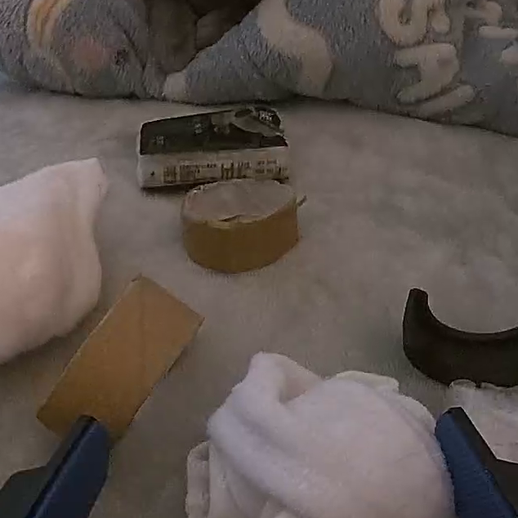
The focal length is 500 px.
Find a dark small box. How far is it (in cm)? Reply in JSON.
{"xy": [215, 148], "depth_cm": 22.4}
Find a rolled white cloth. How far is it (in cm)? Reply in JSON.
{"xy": [19, 262], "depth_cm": 13.3}
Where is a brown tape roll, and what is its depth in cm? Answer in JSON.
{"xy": [241, 229], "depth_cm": 17.9}
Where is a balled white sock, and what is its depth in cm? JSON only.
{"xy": [321, 491], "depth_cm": 9.0}
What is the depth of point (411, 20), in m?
0.25
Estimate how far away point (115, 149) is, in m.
0.26
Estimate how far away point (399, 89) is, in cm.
27.2
